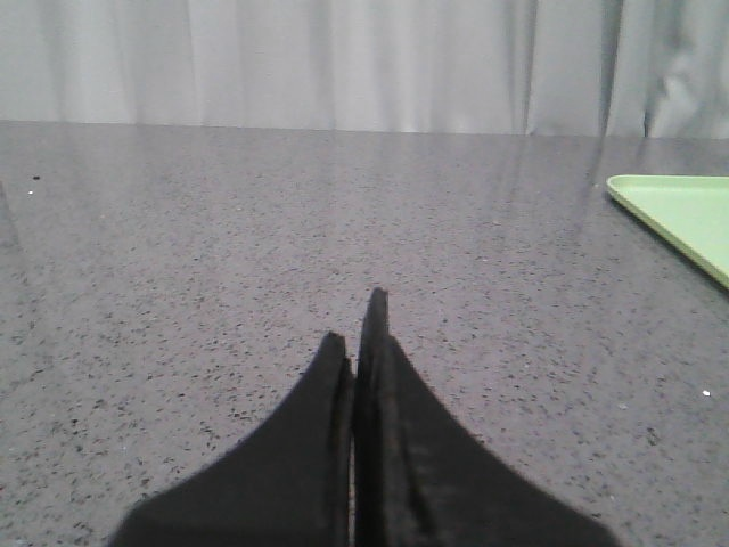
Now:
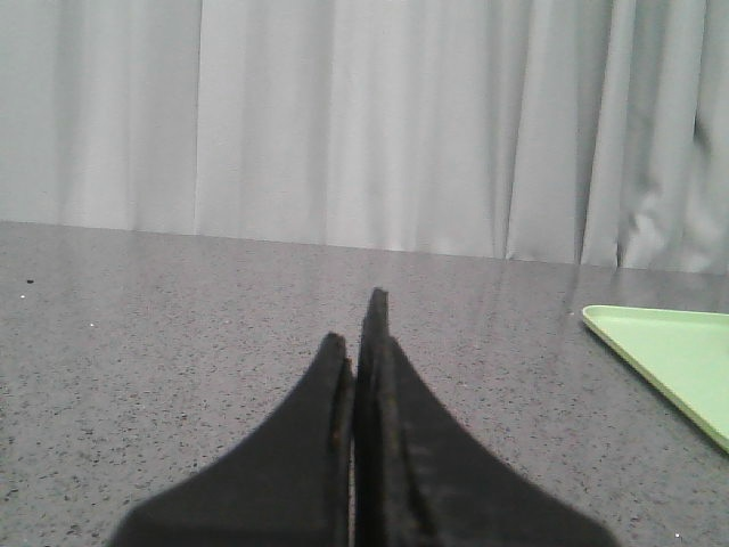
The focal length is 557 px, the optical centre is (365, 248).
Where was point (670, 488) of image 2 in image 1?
[697, 348]
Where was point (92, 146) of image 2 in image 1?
[82, 33]
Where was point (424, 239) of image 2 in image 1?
[439, 118]
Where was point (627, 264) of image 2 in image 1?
[655, 133]
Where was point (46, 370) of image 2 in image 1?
[60, 262]
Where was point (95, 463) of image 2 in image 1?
[116, 345]
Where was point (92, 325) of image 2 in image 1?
[103, 216]
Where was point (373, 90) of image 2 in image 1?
out of view
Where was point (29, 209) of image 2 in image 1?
[27, 106]
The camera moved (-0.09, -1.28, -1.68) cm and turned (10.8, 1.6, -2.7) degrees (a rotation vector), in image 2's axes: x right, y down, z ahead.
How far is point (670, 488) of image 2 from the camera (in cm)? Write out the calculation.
Same point in image 1: (697, 348)
Lens distortion: small
With the camera's turn undone = (697, 348) rotated by (-10.8, -1.6, 2.7) degrees = (686, 475)
Parallax in x = 686 − 670 = 16 px
Pixels from centre = 686 − 365 = 321 px
Depth = (focal length × move right − pixels from centre × move ahead) / parallax = (557 × (-0.09) − 321 × (-1.68)) / 16 = (-50.13 − (-539.28)) / 16 = 489.15 / 16 = 30.6 cm
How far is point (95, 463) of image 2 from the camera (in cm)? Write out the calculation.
Same point in image 1: (116, 345)
Lens distortion: small
With the camera's turn undone = (116, 345) rotated by (-10.8, -1.6, 2.7) degrees = (76, 447)
Parallax in x = 76 − 95 = -19 px
Pixels from centre = 76 − 365 = -289 px
Depth = (focal length × move right − pixels from centre × move ahead) / parallax = (557 × (-0.09) − (-289) × (-1.68)) / (-19) = (-50.13 − 485.52) / (-19) = -535.65 / (-19) = 28.2 cm
